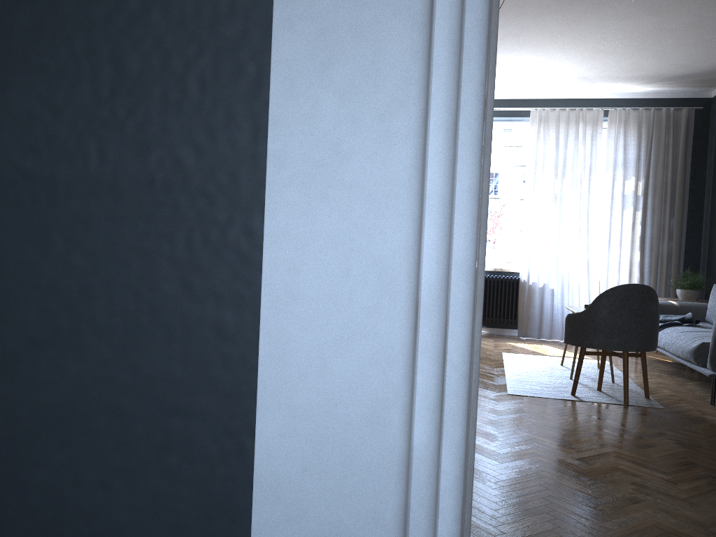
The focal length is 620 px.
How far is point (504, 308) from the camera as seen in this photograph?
25.6 feet

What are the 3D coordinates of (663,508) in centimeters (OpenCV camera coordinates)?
(116, 88, 236)

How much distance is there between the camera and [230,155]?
35 cm

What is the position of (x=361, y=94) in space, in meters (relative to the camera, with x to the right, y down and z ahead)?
(0.00, -0.09, 0.30)

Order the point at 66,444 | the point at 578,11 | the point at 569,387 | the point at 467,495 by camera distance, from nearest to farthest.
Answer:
the point at 66,444 < the point at 467,495 < the point at 569,387 < the point at 578,11

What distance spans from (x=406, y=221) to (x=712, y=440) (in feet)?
12.1

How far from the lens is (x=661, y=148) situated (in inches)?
283

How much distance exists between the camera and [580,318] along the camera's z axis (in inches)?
167

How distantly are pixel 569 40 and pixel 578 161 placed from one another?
1.93 m

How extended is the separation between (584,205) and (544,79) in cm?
154

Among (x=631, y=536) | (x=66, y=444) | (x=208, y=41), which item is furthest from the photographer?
(x=631, y=536)

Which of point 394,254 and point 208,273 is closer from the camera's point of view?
point 394,254

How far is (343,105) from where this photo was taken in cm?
30

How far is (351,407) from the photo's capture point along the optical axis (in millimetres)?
304

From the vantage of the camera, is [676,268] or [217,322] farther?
[676,268]

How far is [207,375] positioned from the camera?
1.16 ft

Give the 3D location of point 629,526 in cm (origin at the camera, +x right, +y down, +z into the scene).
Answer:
(95, 87, 218)

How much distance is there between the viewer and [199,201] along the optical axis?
351 mm

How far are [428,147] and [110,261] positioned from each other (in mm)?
197

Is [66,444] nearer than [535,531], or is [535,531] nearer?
[66,444]

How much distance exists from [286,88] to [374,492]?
0.67ft

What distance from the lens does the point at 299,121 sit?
306mm

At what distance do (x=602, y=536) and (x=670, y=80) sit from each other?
621cm
